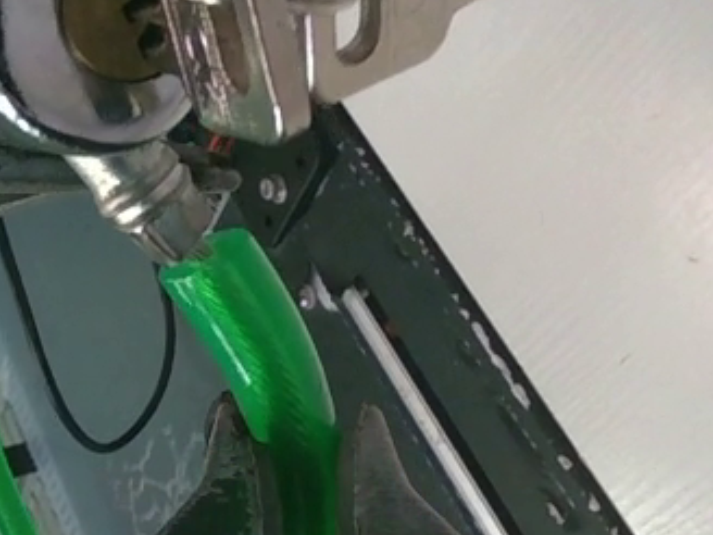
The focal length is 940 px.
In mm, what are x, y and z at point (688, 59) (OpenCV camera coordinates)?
(99, -62, 287)

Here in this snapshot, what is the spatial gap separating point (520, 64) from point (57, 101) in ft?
0.842

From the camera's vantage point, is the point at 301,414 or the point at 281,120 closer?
the point at 281,120

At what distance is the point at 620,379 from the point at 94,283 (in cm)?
41.0

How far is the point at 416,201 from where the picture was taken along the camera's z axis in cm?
38.5

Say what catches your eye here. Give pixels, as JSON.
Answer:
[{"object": "green cable", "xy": [274, 379]}]

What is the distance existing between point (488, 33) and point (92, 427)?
451 millimetres

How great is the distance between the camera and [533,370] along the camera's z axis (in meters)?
0.348

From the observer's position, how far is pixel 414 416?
40.1 centimetres

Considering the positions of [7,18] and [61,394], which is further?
[61,394]

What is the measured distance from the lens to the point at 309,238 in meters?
0.440

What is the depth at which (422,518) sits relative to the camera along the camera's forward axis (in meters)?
0.096

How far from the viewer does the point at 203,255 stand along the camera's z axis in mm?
115

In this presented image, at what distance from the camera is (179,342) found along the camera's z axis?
54.9 centimetres

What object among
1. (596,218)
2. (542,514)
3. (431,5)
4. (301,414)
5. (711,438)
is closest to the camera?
(431,5)

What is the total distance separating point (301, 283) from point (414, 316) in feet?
0.248

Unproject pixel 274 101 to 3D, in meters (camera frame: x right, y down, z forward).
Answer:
(-0.008, -0.016, 0.091)

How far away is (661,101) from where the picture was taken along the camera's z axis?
0.968ft
